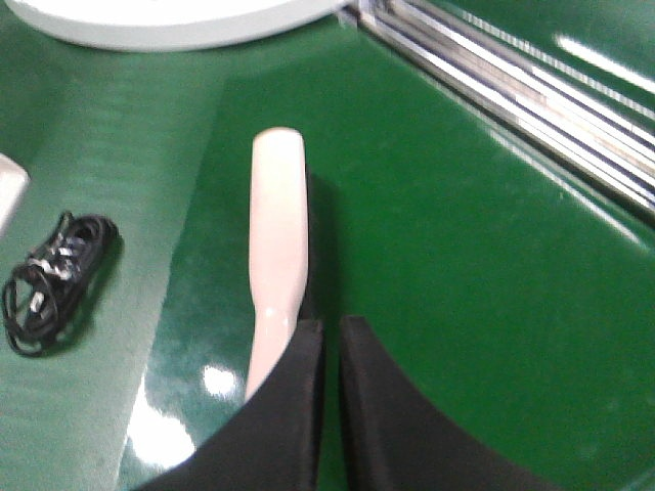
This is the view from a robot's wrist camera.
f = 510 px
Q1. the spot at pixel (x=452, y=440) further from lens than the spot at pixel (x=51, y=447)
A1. no

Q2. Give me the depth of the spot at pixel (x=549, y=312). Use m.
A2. about 0.343 m

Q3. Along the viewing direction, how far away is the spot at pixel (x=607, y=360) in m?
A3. about 0.322 m

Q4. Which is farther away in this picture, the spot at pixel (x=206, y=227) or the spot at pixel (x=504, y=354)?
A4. the spot at pixel (x=206, y=227)

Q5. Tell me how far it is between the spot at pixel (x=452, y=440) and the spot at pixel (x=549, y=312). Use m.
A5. about 0.302 m

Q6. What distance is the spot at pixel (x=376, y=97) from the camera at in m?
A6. about 0.473 m

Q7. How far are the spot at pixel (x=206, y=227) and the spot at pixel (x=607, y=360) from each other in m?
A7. about 0.297 m

